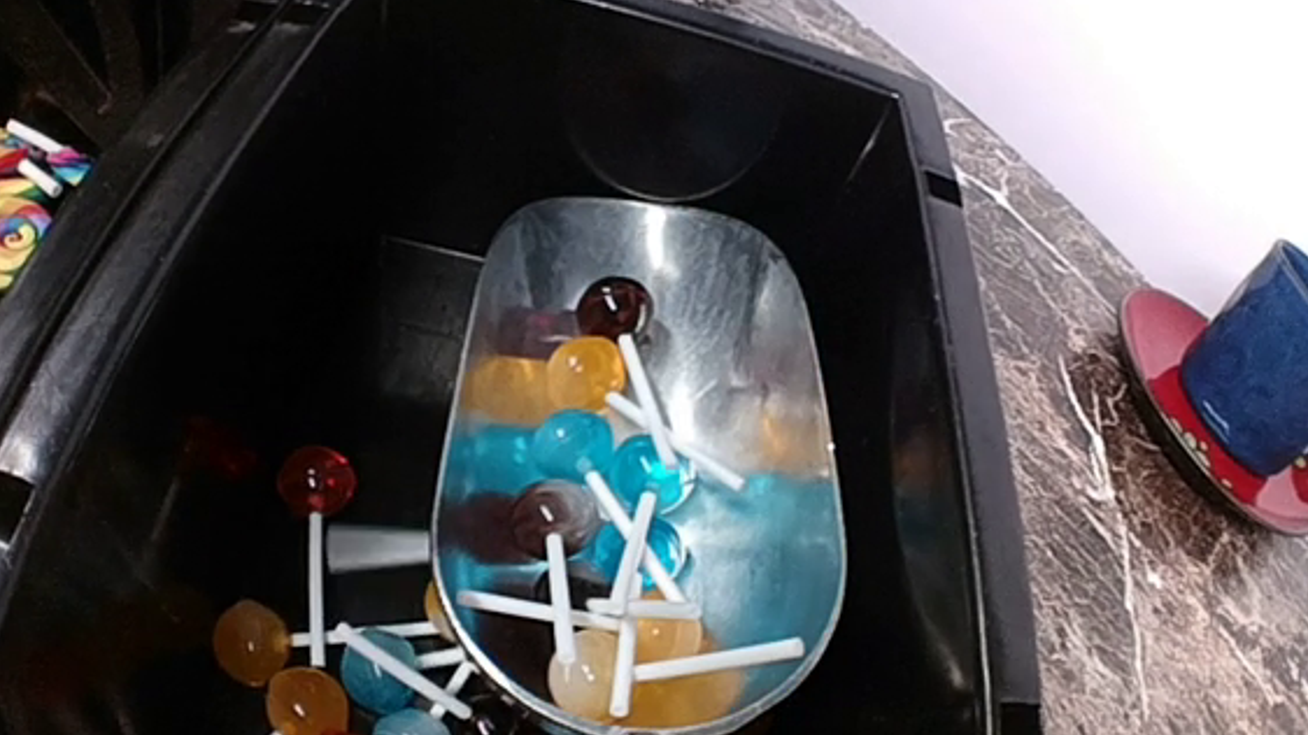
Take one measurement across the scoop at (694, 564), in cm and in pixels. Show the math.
Real size ≈ 5.9 cm
Edge pixels: (434, 564), (843, 564)
Size in pixels = 843 - 434 = 409 px
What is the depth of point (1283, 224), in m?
0.360
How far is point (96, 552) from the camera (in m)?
0.073
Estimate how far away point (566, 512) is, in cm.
12.6
